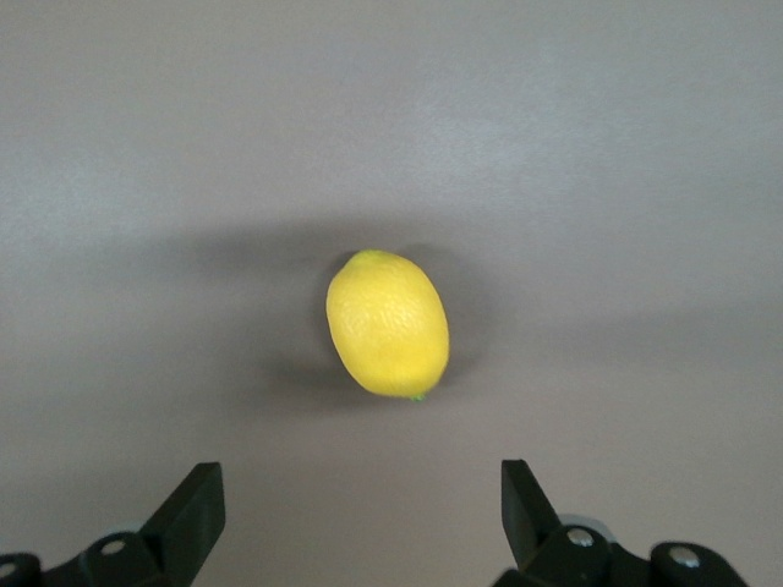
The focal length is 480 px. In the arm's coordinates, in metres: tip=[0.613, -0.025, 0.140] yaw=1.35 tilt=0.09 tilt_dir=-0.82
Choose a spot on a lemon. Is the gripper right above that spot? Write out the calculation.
Lemon: pixel (384, 308)
Going straight down, the gripper lands at: (381, 375)
Error right in the picture ≈ 0.003 m
Error up in the picture ≈ 0.037 m
Picture right, in the arm's axes = (cos(yaw), sin(yaw)) = (cos(1.35), sin(1.35)) = (0.219, 0.976)
Picture up, in the arm's axes = (-sin(yaw), cos(yaw)) = (-0.976, 0.219)
Move = error right × picture right + error up × picture up = 0.003 × (0.219, 0.976) + 0.037 × (-0.976, 0.219) = (-0.035, 0.011) m
Goal = tip + move = (0.613, -0.025) + (-0.035, 0.011) = (0.578, -0.014) m
Distance to move = √((-0.035)² + 0.011²) = 0.037 m
Lined up (within 0.02 m)? 0.037 ≥ 0.02, so no
